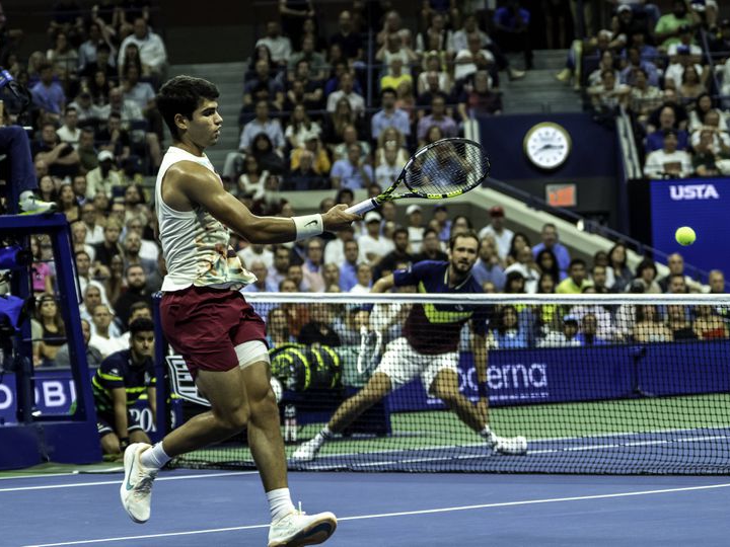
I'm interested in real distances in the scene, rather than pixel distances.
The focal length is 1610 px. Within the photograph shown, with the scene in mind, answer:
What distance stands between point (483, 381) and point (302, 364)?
162cm

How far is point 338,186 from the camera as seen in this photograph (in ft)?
72.4

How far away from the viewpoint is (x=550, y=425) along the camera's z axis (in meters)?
14.9

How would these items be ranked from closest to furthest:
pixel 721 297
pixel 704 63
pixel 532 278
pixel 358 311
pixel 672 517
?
1. pixel 672 517
2. pixel 721 297
3. pixel 358 311
4. pixel 532 278
5. pixel 704 63

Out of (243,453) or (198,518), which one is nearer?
(198,518)

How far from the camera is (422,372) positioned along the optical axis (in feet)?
43.1

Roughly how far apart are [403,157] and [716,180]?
14.0ft

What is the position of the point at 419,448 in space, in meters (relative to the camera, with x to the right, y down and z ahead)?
(0.46, 1.47, 13.56)

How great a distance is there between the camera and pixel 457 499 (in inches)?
404

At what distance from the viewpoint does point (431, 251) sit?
18472 mm

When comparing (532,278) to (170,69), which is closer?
(532,278)

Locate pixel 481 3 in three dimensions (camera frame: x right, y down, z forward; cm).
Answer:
(197, -460, 2738)

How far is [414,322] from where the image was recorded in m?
13.2

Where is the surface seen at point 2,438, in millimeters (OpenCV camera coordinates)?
(-2819, 1282, 12606)

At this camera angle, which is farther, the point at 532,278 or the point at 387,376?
the point at 532,278

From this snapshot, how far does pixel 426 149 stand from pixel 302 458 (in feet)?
14.7

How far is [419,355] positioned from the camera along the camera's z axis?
1313 centimetres

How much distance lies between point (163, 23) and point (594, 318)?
14470 millimetres

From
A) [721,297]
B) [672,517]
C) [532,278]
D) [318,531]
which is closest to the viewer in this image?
[318,531]

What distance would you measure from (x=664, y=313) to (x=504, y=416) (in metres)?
3.10

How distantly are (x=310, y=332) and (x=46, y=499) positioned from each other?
14.9 ft

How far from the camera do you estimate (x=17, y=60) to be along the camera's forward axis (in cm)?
2562

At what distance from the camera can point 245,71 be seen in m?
26.5
